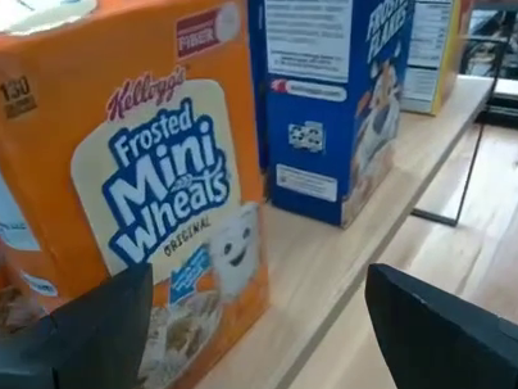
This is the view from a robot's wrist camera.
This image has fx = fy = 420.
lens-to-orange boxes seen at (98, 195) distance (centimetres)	9.1
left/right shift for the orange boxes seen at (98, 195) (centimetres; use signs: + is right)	-3.8
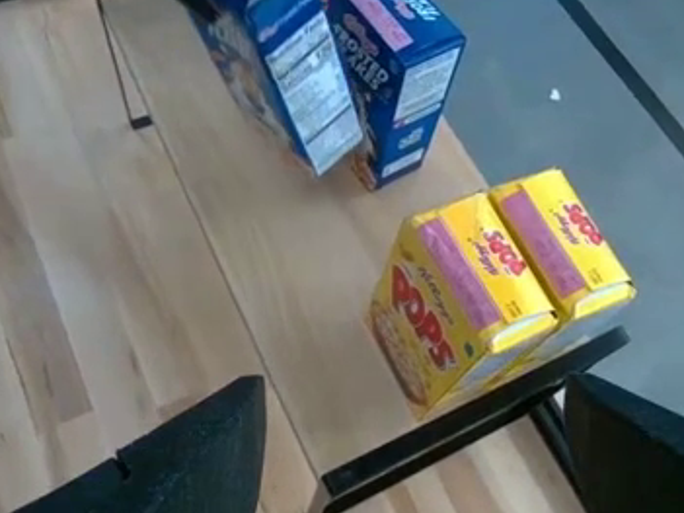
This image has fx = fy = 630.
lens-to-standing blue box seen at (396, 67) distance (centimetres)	33.5
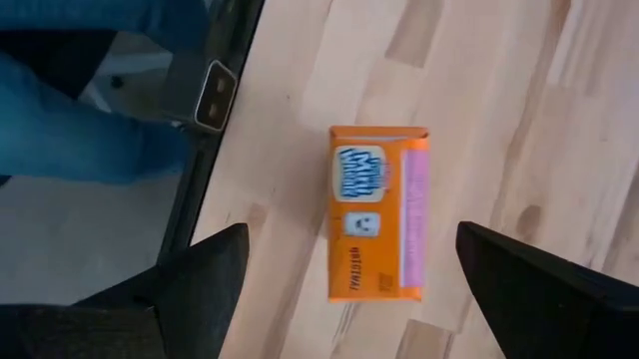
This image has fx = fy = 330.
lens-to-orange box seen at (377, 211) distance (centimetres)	12.6
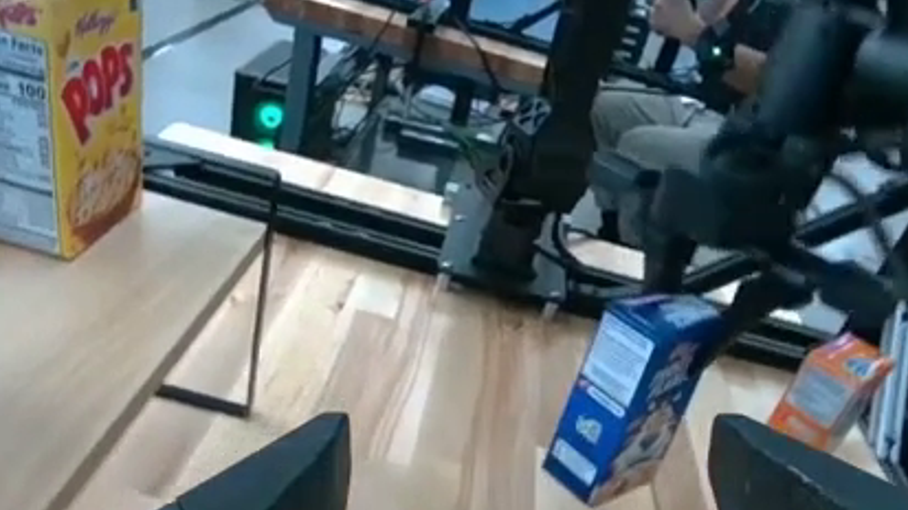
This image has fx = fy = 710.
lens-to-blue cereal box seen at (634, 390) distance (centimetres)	39.8
